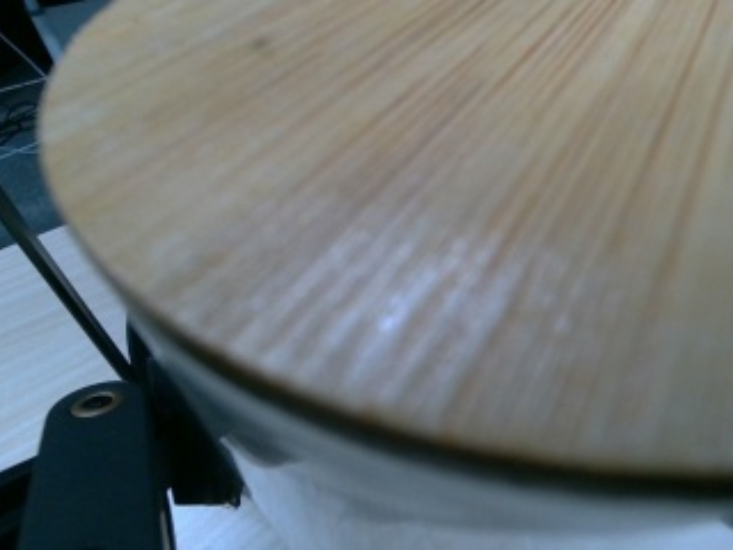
The nearer to the camera, of point [17, 131] and point [17, 324], is point [17, 324].
Point [40, 301] has a depth from the camera of 34.6 cm.
From where the picture was taken, point [17, 299] is about 34.9 cm away.
distance from point [40, 301] to point [17, 299] is roughly 1.7 cm
